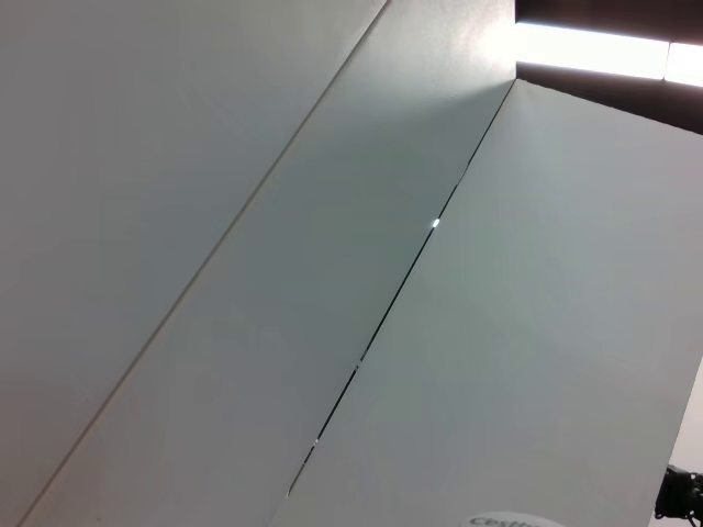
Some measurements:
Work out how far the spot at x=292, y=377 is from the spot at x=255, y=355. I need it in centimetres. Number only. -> 10.2
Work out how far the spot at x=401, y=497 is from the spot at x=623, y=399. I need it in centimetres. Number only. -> 31.0
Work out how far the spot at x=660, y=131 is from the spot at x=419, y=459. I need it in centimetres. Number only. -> 63.5
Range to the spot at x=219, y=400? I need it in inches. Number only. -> 25.1
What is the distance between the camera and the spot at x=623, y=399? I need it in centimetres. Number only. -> 86.4
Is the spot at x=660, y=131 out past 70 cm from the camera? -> yes
